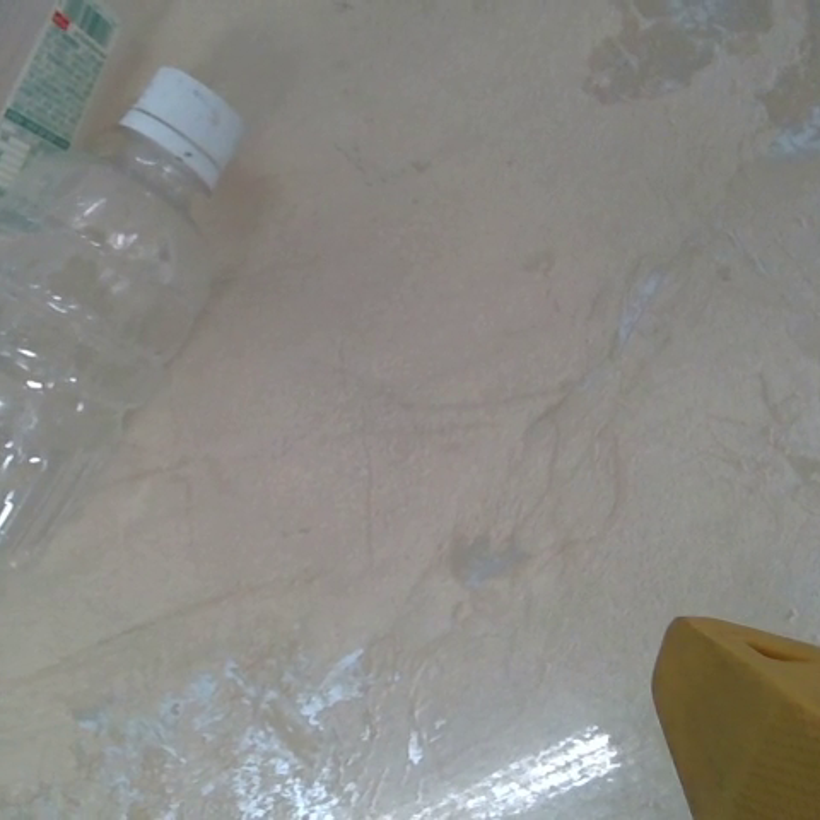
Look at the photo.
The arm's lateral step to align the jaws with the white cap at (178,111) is 0.040 m to the left.
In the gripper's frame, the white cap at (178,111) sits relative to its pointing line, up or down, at 0.062 m up.
